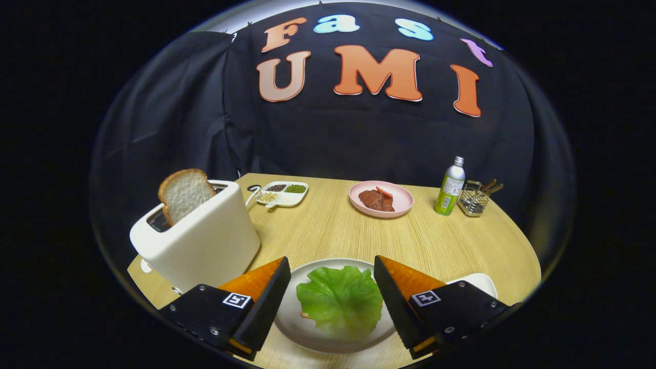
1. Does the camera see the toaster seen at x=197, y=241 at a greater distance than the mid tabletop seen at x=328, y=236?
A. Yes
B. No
B. No
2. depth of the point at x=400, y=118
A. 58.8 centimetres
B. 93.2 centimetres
A. 58.8 centimetres
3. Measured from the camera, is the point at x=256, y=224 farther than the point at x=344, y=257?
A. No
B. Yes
B. Yes
